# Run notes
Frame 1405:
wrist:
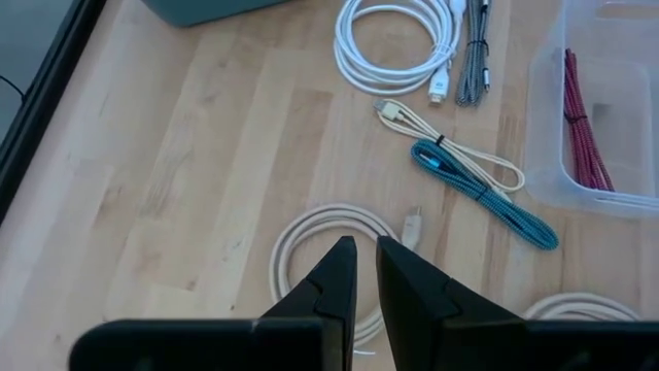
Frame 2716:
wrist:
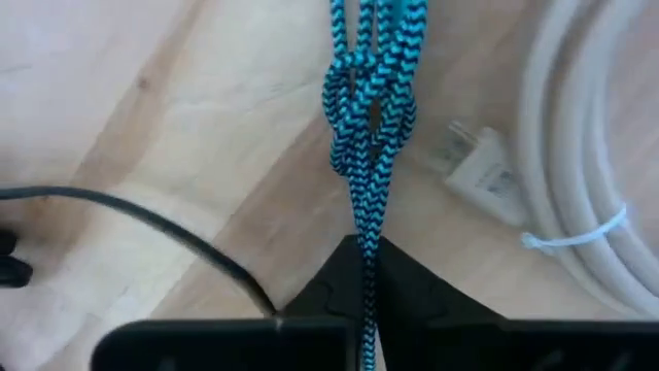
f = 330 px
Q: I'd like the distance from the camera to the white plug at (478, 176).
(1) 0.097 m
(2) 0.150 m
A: (1)
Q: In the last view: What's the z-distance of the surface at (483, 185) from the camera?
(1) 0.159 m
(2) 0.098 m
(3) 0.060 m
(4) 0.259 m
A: (2)
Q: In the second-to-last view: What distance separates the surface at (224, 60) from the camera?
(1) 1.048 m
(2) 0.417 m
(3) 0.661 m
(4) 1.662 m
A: (2)
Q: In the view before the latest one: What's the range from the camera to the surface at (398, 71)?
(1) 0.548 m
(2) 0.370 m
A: (2)
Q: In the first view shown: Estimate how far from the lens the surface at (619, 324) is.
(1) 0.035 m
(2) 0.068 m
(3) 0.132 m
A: (1)
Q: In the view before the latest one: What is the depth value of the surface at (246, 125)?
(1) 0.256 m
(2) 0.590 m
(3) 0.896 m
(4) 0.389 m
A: (4)
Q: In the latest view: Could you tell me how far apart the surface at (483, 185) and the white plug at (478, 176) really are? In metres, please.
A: 0.004 m
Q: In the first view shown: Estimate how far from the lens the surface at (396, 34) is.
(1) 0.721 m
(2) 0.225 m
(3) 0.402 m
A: (3)
